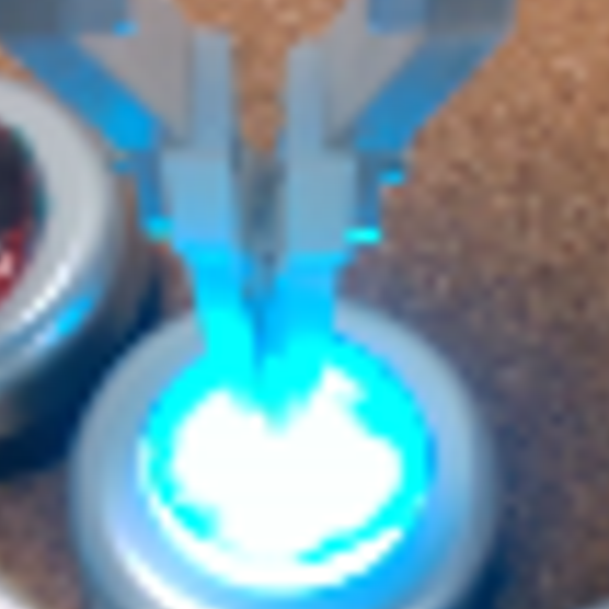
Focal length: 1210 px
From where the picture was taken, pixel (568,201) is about 24.0cm away.
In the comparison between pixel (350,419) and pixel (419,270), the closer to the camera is pixel (350,419).
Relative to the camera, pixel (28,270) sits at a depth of 19.8cm.
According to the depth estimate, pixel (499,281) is 23.3cm from the camera.
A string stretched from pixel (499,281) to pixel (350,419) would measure 6.9cm.
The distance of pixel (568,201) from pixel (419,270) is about 3.3cm.
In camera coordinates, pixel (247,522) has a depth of 17.0cm.
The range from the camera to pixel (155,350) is 18.6cm.
